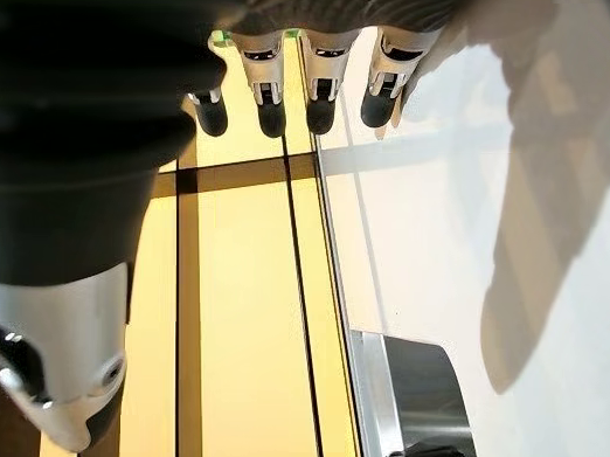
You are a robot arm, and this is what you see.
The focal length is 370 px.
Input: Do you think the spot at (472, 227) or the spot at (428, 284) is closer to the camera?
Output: The spot at (472, 227)
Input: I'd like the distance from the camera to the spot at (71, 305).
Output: Approximately 6.0 cm
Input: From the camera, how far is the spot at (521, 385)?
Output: Approximately 9.1 cm
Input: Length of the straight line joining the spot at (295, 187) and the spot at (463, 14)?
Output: Approximately 60.4 cm
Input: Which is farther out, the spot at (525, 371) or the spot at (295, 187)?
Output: The spot at (295, 187)
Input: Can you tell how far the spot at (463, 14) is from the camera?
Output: Approximately 8.5 cm
